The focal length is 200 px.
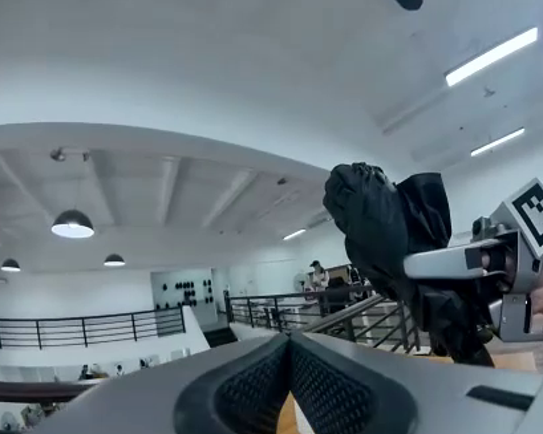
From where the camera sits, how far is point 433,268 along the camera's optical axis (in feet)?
0.47

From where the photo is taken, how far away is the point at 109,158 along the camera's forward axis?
288.1cm

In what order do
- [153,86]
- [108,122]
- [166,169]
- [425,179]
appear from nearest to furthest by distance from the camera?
1. [425,179]
2. [108,122]
3. [153,86]
4. [166,169]

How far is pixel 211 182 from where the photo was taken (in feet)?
14.35

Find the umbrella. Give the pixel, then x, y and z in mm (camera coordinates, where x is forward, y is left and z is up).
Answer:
(385,227), at (201, -125, -10)

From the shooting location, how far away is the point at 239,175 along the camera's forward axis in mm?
4264

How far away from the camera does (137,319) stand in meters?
4.84

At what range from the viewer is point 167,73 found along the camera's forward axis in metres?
1.16

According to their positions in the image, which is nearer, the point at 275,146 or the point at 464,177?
the point at 275,146

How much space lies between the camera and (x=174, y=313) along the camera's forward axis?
5.55 m

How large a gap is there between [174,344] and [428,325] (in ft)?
22.65

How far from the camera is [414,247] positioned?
0.18 metres

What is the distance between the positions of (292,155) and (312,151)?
0.28m

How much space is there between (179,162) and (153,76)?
2647mm

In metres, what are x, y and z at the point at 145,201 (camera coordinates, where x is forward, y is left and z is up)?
(4.406, 3.012, 0.429)

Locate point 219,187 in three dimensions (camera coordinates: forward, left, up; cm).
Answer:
(465.7, 121.4, 69.6)

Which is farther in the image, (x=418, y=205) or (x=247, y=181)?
(x=247, y=181)

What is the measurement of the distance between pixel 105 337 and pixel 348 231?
6.98 meters
